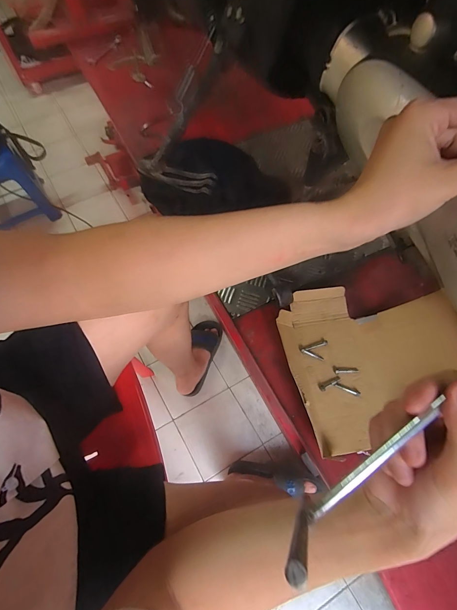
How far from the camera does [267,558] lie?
236 mm

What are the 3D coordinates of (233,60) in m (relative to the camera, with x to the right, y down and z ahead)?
(0.008, -0.313, 0.442)

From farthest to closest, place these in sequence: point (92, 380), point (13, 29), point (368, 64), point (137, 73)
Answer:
point (13, 29), point (137, 73), point (92, 380), point (368, 64)

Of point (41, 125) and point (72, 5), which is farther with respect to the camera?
point (41, 125)

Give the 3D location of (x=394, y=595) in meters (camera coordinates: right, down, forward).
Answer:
(0.375, 0.658, 0.609)

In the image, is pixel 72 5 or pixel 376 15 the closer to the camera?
pixel 376 15

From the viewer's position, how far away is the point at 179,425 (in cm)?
88.4

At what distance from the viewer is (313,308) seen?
541 millimetres

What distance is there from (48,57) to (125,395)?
5.453ft

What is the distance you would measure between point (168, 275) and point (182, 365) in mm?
514

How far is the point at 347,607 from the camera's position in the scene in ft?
2.18

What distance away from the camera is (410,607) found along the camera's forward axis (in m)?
0.60

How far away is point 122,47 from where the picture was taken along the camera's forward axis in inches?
36.39

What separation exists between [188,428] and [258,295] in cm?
53.7

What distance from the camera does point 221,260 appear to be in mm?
265

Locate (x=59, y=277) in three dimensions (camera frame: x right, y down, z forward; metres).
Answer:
(-0.134, -0.019, 0.250)

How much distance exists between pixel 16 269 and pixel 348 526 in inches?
12.34

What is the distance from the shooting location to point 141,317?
0.48 m

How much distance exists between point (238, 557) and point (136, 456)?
1.074ft

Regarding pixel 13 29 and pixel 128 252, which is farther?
pixel 13 29

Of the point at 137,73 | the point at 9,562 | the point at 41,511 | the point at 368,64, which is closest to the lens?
the point at 9,562

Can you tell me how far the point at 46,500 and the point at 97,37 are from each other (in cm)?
111.7

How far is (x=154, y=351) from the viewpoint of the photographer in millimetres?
613
